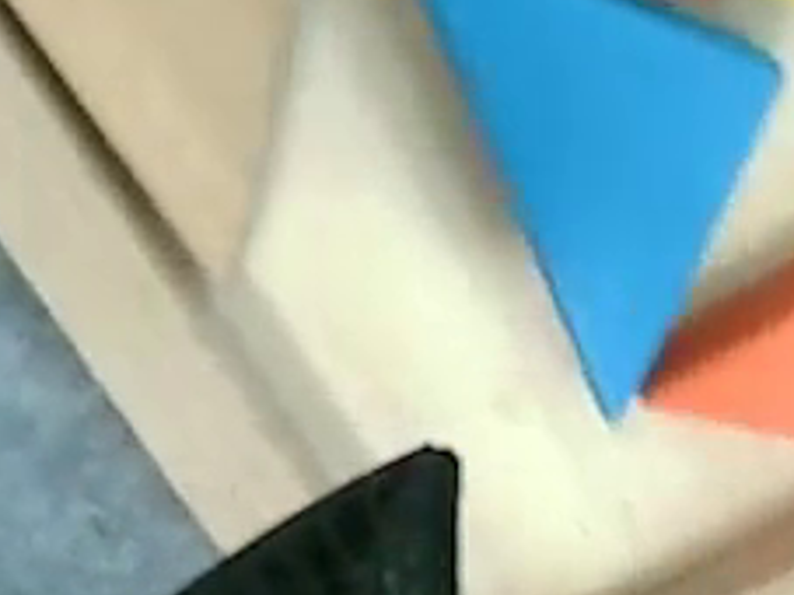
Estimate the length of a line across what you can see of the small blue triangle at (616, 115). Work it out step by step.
Physical span ≈ 2.4 cm
Endpoints: (497, 166), (768, 52)
Span in pixels = sqrt((768 - 497)^2 + (166 - 52)^2) = 294 px
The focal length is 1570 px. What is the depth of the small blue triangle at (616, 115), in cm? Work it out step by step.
Distance from the camera = focal length * physical span / span in pixels = 1570 * 2.4 / 294 = 12.8 cm
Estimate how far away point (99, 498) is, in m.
0.142
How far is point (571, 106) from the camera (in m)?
0.128
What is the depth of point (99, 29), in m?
0.120
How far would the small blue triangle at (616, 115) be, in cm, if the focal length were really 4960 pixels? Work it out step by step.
Distance from the camera = focal length * physical span / span in pixels = 4960 * 2.4 / 294 = 40.5 cm
